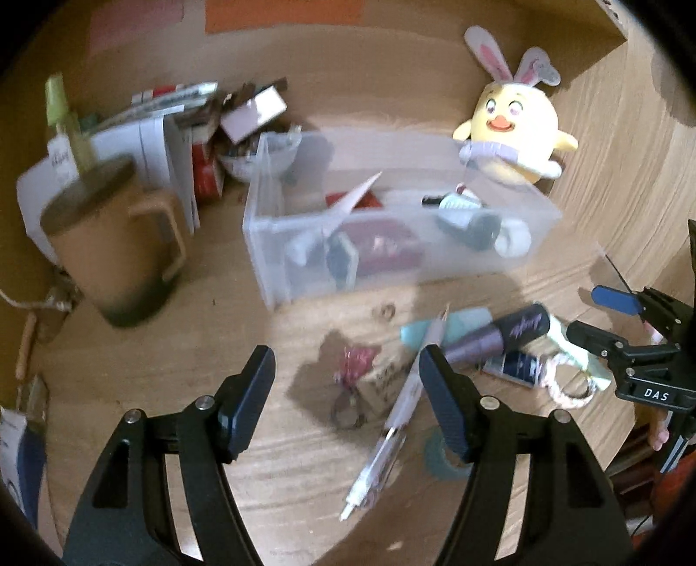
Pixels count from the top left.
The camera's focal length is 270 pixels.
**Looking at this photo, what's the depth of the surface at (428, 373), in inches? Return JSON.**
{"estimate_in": 3.9}

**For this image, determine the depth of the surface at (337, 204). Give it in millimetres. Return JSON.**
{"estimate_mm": 256}

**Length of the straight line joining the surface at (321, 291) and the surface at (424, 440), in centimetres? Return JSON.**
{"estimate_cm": 12.5}

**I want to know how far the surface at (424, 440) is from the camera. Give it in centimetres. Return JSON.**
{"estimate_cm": 13.4}

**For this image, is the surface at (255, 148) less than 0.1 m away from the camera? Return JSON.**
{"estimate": false}

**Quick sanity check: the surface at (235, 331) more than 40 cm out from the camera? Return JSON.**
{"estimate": false}

